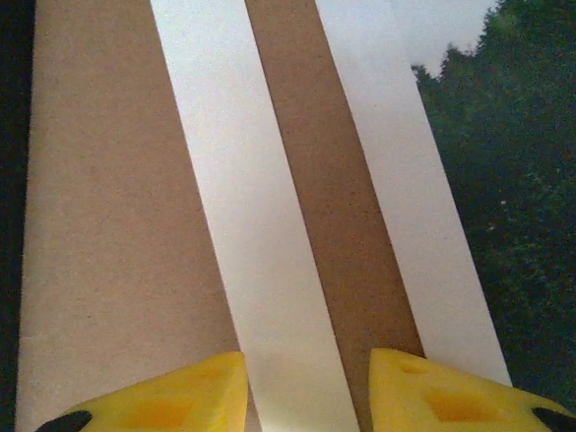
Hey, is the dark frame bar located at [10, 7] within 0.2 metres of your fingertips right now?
yes

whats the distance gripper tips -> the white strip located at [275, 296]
1.9 centimetres

